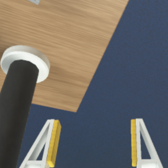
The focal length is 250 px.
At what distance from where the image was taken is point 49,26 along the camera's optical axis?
18.44 inches

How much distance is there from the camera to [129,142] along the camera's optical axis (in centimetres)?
239.0

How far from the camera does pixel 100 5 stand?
425 mm

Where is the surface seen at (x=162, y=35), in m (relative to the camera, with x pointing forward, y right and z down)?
(1.409, 0.446, -0.280)

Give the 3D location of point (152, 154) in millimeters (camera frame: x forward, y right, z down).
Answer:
(120, 33, 34)

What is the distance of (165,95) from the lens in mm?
1812

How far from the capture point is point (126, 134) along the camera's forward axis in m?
2.286

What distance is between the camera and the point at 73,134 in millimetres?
2337

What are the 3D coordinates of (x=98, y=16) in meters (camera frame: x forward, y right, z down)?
(0.442, 0.027, -0.114)

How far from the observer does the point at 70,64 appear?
1.759 ft

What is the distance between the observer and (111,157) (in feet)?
8.752

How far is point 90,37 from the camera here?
1.567 feet
